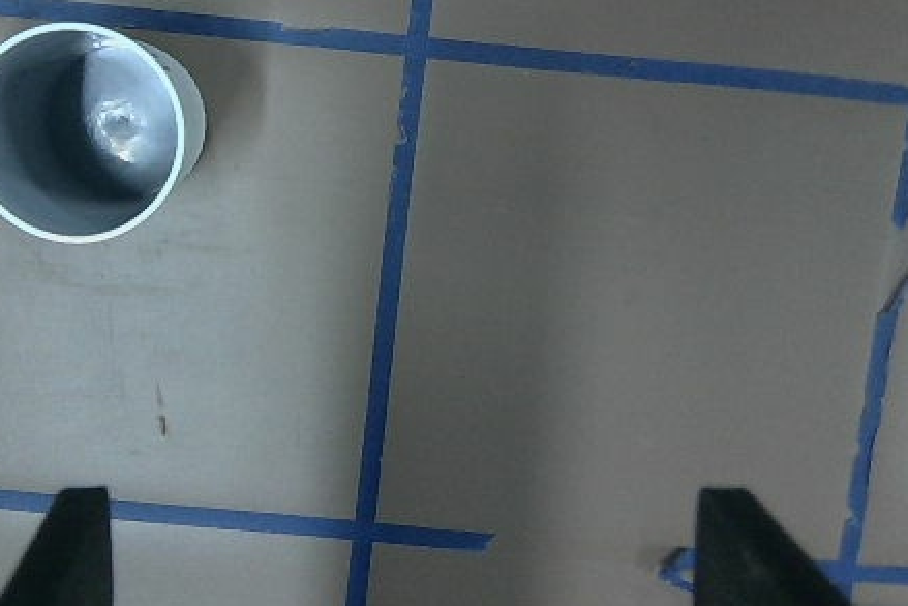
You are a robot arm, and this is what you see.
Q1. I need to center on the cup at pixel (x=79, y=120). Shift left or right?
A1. Left

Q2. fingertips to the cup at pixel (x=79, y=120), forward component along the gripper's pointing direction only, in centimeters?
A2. 29.8 cm

